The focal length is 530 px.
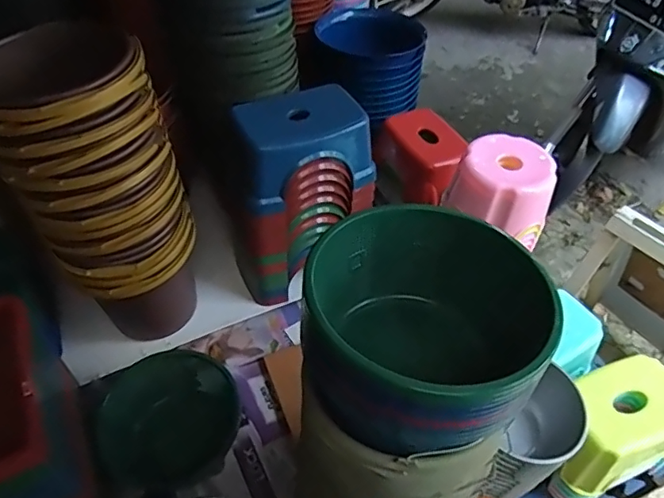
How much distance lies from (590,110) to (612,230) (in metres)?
0.701

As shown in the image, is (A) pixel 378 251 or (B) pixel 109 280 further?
(B) pixel 109 280

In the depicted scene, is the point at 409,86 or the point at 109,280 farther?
the point at 409,86

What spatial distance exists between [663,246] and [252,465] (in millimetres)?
1054

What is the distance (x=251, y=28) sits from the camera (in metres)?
1.032

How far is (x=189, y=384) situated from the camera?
1.111 m

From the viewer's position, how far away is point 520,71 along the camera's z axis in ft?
8.769

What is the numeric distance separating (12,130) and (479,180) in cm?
76.7

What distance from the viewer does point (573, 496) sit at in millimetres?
993

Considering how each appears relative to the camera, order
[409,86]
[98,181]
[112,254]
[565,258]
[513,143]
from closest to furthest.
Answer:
[98,181], [112,254], [513,143], [409,86], [565,258]

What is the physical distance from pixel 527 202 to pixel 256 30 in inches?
24.22

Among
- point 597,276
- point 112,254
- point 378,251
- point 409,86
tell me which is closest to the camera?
point 378,251

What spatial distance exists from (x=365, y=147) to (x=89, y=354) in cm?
70.2

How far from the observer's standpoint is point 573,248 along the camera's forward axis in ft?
6.571

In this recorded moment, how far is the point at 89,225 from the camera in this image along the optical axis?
85.1 cm

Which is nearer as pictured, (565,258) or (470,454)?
(470,454)

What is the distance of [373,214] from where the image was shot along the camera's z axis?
2.041ft

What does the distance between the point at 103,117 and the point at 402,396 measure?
568mm

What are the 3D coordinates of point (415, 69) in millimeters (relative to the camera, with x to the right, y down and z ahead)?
(214, -462, 1372)

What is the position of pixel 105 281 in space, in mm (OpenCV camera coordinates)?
(-400, 58, 942)

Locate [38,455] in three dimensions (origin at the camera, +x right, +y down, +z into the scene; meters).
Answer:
(-0.379, 0.267, 0.688)

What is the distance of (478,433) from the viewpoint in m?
0.547

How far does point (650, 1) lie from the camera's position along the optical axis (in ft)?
5.164
